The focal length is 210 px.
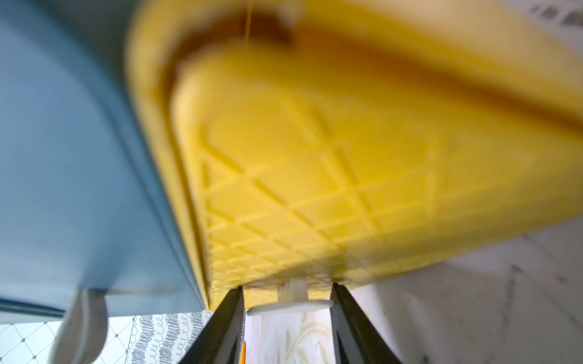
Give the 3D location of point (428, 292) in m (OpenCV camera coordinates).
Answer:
(0.048, 0.036, 0.077)

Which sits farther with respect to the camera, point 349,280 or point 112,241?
point 349,280

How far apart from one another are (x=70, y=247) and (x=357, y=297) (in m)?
0.117

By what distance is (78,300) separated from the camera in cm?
6.6

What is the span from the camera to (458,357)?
0.066 meters

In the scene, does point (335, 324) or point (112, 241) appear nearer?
point (112, 241)

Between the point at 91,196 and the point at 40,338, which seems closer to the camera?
the point at 91,196

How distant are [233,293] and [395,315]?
67 millimetres

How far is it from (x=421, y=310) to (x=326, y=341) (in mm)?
85

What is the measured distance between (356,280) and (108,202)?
9.3 cm

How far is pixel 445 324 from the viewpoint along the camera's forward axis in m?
0.071

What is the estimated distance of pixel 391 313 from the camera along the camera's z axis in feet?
0.303

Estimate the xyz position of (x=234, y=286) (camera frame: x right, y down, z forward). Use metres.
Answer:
(-0.025, 0.042, 0.091)

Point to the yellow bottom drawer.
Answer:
(311, 163)

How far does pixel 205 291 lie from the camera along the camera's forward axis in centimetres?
9.2

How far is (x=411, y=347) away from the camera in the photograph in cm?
8.2

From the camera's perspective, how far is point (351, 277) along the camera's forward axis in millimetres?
92

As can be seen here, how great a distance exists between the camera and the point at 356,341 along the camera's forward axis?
0.217 feet
